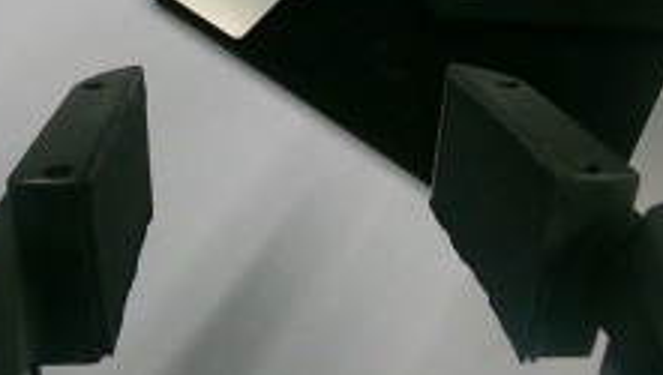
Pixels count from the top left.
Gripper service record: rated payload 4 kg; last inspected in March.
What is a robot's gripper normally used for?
Grasping and holding objects
What's the distance between point (238, 319) and the point seen at (400, 49)?
approx 91 millimetres
camera to point (277, 235) distance pls
About 153 millimetres.
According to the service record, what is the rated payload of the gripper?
4 kg
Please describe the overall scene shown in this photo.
Two dark gripper fingers extend into view from the left and right sides, with an open gap between them. Beyond them is a plain, light grey surface with a soft shadow across it. A large black area with a straight diagonal edge fills the upper right, and a small pale patch appears at the top.
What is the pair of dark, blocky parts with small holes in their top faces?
The fingers of a gripper
